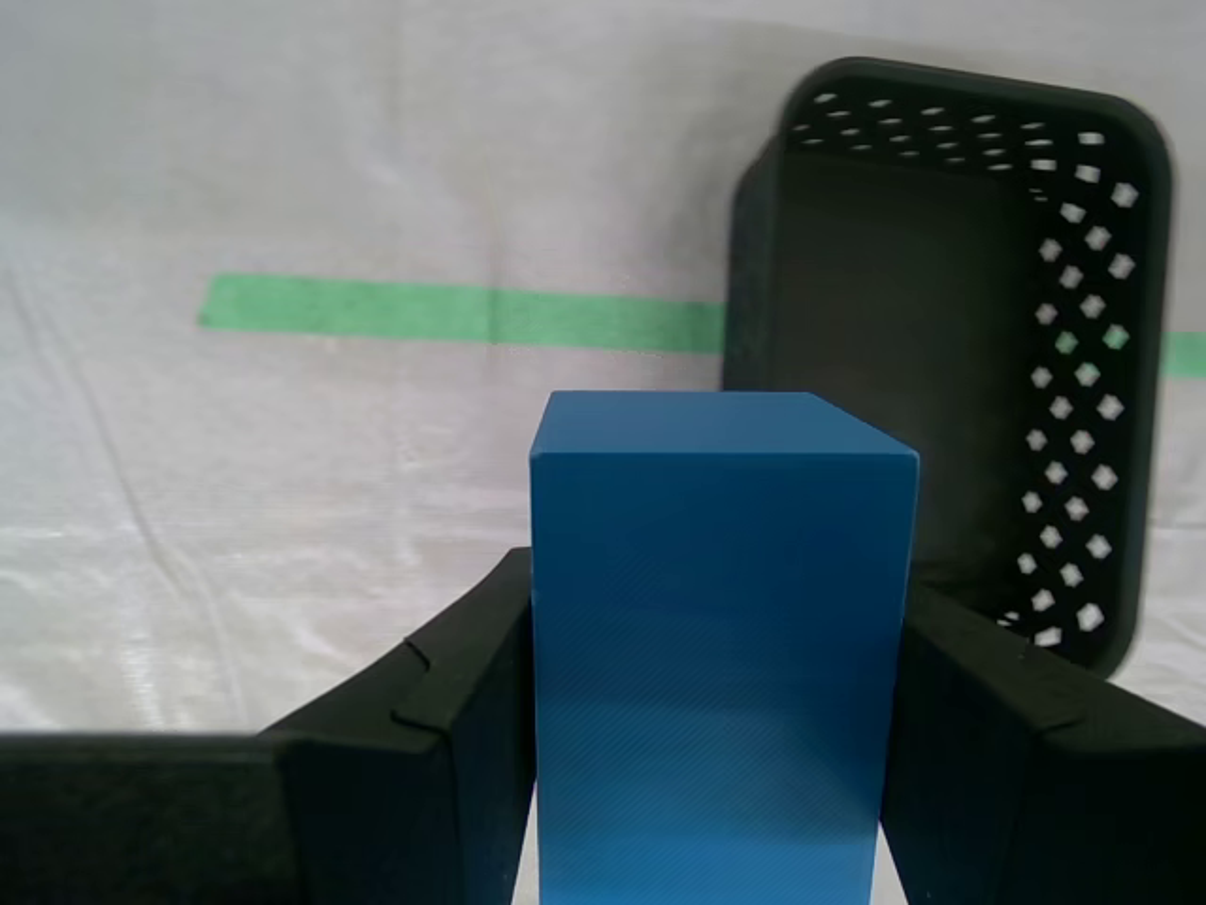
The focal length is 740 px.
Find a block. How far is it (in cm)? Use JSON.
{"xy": [722, 536], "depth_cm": 7.8}
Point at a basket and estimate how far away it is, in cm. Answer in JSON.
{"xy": [948, 249], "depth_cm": 28.3}
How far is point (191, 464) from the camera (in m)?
0.245
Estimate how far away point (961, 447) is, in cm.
28.8
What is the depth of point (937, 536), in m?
0.287
